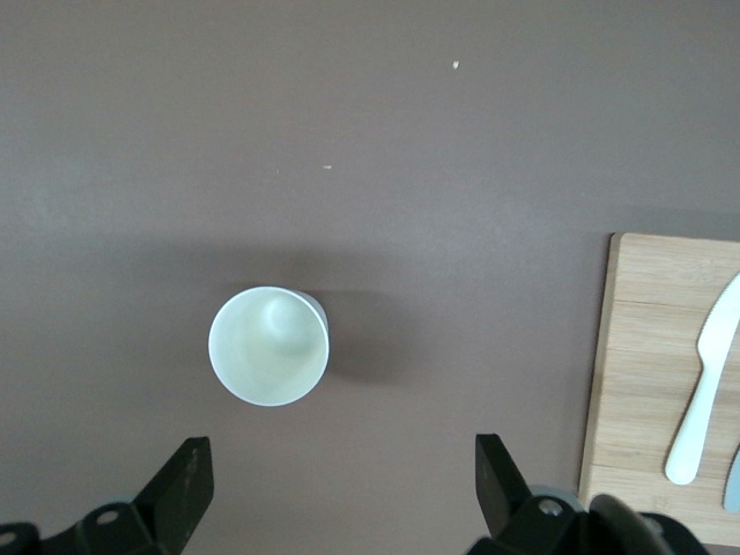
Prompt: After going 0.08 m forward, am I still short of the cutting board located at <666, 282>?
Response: Yes.

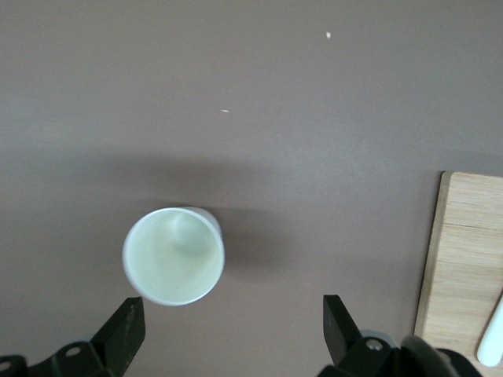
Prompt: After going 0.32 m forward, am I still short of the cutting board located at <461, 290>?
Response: No.

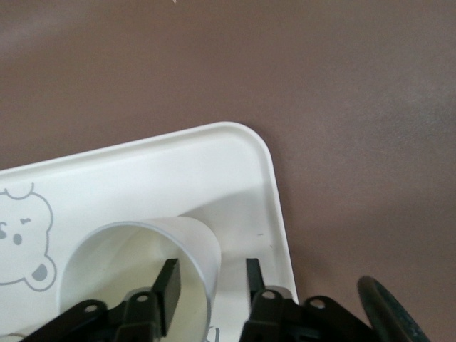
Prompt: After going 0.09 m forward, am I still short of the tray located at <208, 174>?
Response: No.

